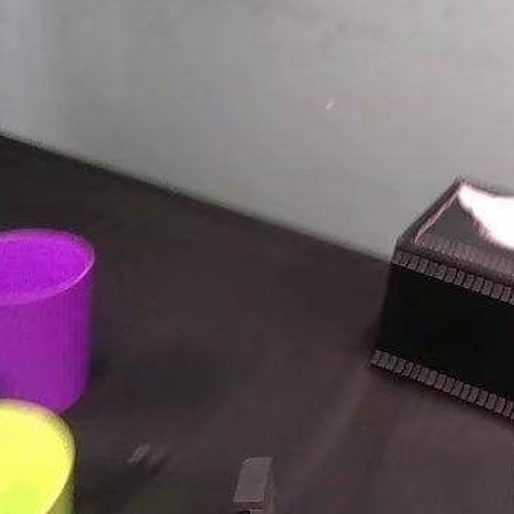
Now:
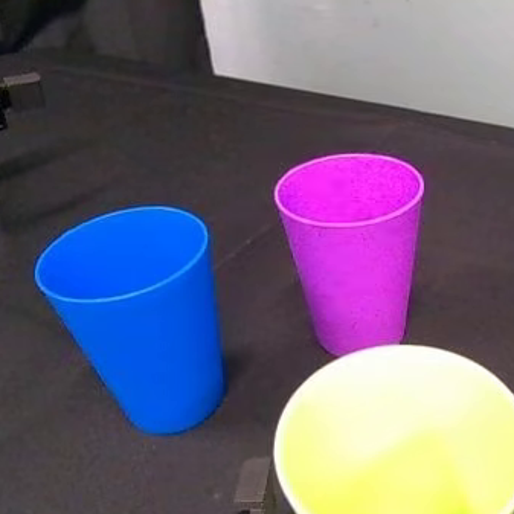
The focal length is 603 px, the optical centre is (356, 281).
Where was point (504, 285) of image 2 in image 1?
[192, 356]
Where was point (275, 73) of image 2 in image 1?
[66, 126]
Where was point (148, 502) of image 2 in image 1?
out of view
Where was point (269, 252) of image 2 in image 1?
out of view
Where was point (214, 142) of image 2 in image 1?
out of view
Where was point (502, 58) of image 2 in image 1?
[276, 144]
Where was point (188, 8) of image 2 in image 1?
out of view
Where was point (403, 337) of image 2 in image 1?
[84, 400]
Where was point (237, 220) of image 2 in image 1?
out of view
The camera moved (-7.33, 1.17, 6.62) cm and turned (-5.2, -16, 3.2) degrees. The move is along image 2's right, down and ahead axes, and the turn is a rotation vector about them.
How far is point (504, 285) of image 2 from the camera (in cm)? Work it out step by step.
In image 1: (192, 356)
Lens distortion: small
Without the rotation = (192, 356) rotated by (5.2, 16, -3.2) degrees = (368, 303)
Shift in x = 368 - 504 = -136 px
Pixels from centre = 368 - 356 = 12 px
Depth = (focal length × move right - pixels from centre × move ahead) / shift = (603 × (-7.33) - 12 × 6.62) / (-136) = (-4419.99 - 79.44) / (-136) = -4499.43 / (-136) = 33.1 cm
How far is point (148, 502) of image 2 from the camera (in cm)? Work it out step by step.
In image 1: out of view, so can't triangulate
Depth ≈ 23.3 cm
